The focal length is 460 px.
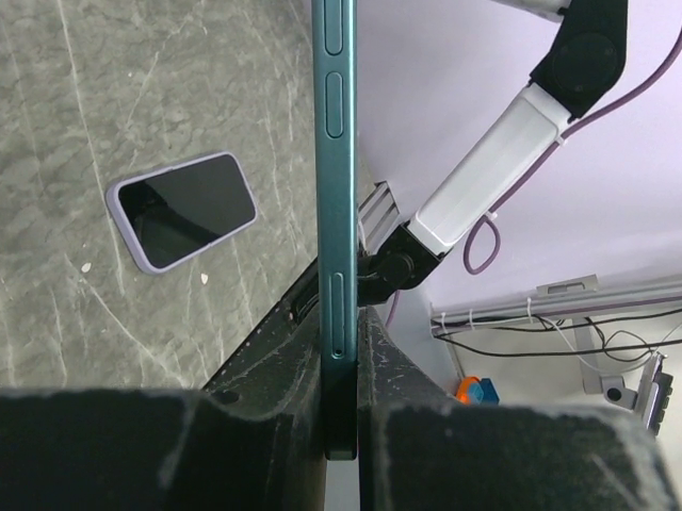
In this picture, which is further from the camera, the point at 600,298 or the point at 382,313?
the point at 600,298

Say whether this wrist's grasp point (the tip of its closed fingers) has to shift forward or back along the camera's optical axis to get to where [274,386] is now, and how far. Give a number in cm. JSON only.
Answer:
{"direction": "back", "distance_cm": 6.8}

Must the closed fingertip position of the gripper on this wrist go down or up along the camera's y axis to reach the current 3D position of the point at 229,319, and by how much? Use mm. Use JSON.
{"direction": "down", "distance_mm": 42}

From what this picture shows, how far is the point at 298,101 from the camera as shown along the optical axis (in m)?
0.622

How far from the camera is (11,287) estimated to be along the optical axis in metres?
0.288

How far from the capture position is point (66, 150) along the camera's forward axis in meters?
0.335

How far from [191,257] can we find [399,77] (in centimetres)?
47.9

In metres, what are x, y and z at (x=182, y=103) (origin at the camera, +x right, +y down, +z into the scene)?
(-0.148, -0.142, 0.440)

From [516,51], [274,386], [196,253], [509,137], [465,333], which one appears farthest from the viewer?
[465,333]

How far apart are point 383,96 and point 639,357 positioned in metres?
0.639

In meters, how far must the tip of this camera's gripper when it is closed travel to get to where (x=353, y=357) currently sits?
0.050

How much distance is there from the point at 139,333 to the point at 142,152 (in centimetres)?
14.9

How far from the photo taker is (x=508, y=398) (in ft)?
3.416

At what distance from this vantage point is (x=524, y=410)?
1.33 inches

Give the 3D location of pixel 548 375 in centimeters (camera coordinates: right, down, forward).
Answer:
(45.9, 26.5, 98.6)

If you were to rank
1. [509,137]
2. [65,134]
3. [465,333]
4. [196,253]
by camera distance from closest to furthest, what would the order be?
[65,134], [196,253], [509,137], [465,333]

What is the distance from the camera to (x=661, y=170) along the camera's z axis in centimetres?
67.3

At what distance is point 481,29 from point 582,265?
0.432 metres

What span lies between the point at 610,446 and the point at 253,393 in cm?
5.8

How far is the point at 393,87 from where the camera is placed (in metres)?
0.730

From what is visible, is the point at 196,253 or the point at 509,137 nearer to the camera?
the point at 196,253

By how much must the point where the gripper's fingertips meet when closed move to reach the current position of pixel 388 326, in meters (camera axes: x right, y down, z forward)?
(0.072, 0.092, 0.566)

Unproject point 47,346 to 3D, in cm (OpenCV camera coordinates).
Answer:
(-18.5, 5.8, 29.9)

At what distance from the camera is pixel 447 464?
3.1 centimetres

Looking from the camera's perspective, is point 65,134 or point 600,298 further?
point 600,298

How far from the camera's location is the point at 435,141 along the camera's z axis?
74.9cm

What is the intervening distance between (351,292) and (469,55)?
0.674 meters
